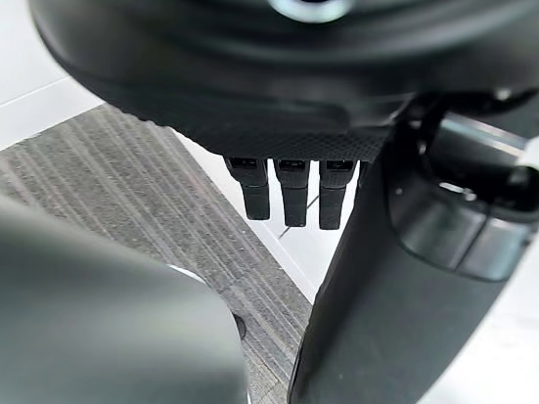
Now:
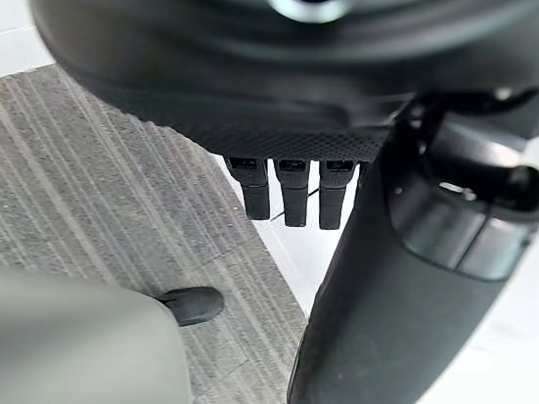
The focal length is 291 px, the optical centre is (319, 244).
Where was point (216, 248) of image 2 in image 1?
[231, 274]
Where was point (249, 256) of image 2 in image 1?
[265, 277]
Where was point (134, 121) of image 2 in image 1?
[136, 166]
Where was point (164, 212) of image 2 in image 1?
[176, 248]
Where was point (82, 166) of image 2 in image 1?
[93, 217]
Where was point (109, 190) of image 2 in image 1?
[121, 235]
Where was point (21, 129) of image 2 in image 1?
[33, 191]
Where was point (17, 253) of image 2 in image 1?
hidden
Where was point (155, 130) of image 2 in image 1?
[156, 170]
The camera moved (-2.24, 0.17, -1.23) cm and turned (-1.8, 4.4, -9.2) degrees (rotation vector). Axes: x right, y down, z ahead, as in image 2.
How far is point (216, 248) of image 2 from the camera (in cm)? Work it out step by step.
In image 1: (231, 274)
Lens distortion: small
Corrected for the turn = (231, 274) rotated by (1.8, -4.4, 9.2) degrees = (203, 249)
Parallax in x = 203 - 216 = -13 px
Pixels from centre = 203 - 319 = -116 px
Depth = (focal length * move right - pixels from centre * move ahead) / parallax = (291 * (-2.24) - (-116) * (-1.23)) / (-13) = (-651.84 - 142.68) / (-13) = -794.52 / (-13) = 61.1 cm
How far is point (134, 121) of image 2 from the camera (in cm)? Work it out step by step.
In image 1: (136, 166)
Lens distortion: small
Corrected for the turn = (136, 166) rotated by (1.8, -4.4, 9.2) degrees = (118, 120)
Parallax in x = 118 - 134 = -16 px
Pixels from centre = 118 - 319 = -201 px
Depth = (focal length * move right - pixels from centre * move ahead) / parallax = (291 * (-2.24) - (-201) * (-1.23)) / (-16) = (-651.84 - 247.23) / (-16) = -899.07 / (-16) = 56.2 cm
